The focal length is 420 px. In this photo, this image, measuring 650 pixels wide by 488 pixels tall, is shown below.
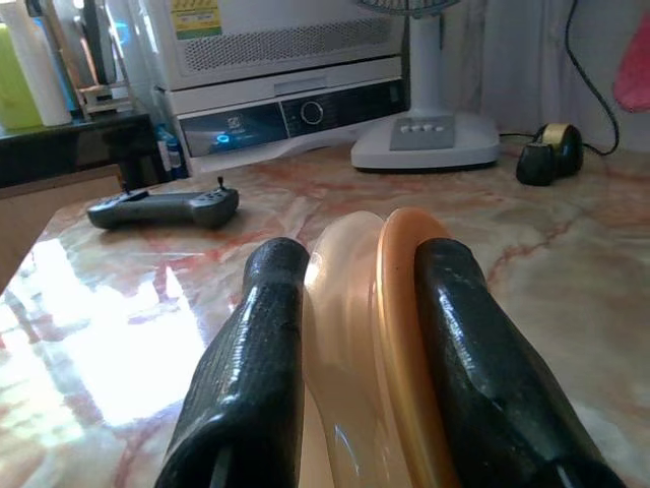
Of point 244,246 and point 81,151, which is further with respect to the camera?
point 81,151

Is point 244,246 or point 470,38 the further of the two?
point 470,38

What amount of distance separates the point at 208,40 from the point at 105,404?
2.268 feet

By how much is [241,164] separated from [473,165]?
0.449m

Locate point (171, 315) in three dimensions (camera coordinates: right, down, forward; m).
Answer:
(-0.131, 0.060, 0.346)

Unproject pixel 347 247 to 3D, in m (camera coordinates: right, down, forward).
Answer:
(0.005, 0.001, 0.100)

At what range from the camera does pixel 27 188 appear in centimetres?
86.9

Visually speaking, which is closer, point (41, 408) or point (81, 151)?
point (41, 408)

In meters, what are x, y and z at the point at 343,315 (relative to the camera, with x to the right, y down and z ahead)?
(0.003, 0.014, 0.084)

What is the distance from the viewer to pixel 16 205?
2.804ft

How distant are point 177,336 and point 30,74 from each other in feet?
3.050

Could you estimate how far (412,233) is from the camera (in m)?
0.093

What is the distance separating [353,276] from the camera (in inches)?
3.57

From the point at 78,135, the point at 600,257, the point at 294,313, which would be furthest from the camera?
the point at 78,135

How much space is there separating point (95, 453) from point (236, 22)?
29.56 inches

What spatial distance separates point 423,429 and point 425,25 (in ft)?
2.331

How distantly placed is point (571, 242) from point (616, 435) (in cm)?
21.4

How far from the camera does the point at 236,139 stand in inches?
33.31

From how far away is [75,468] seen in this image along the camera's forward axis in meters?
0.223

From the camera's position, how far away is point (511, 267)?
35.1 centimetres

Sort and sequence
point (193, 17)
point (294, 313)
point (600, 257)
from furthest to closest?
point (193, 17)
point (600, 257)
point (294, 313)

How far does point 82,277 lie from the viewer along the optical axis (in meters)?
0.436

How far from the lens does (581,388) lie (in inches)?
9.16
